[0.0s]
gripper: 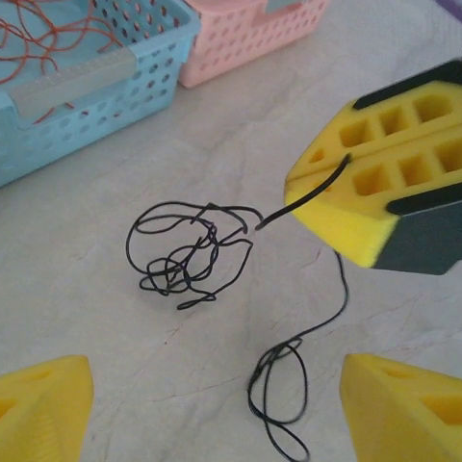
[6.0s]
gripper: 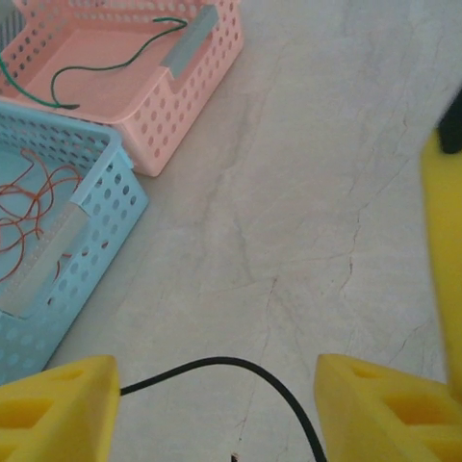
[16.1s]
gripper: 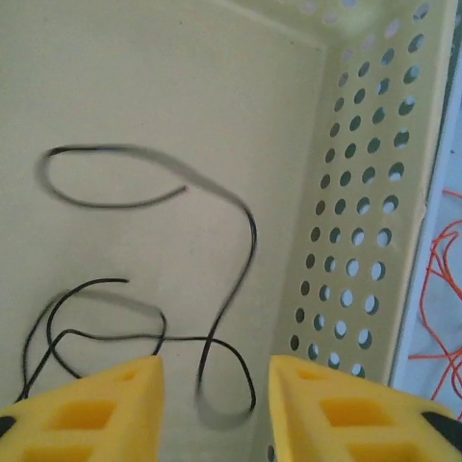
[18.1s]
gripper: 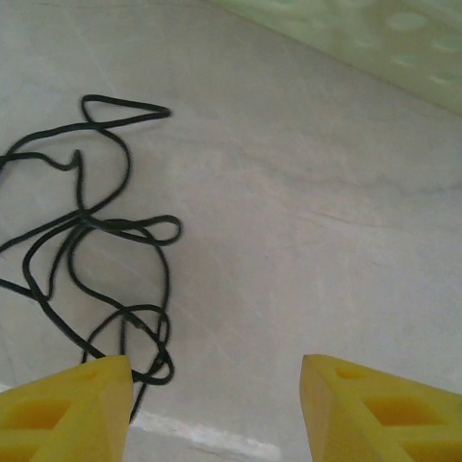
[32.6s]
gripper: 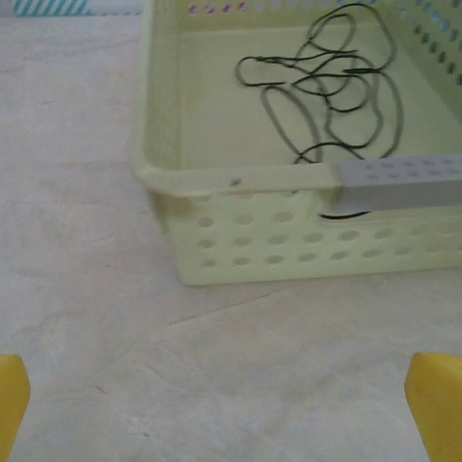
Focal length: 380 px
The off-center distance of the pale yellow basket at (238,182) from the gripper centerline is 0.7 cm to the right.
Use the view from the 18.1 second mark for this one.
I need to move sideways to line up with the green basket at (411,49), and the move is 5.5 cm to the right.
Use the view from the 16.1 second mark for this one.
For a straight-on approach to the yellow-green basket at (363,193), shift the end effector 7.1 cm to the right and 1.1 cm up.
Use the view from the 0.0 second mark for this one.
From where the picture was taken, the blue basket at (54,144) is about 26.3 cm away.
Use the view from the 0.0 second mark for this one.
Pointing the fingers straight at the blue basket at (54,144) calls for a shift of 11.1 cm to the left and 1.2 cm up.
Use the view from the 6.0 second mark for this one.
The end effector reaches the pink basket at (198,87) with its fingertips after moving 1.4 cm to the left, 3.9 cm up and 31.5 cm forward.
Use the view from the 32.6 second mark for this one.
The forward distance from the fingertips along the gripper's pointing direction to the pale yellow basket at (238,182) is 4.2 cm.
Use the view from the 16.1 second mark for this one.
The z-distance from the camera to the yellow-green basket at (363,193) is 17.9 cm.
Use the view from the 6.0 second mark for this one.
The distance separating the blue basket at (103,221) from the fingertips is 22.1 cm.
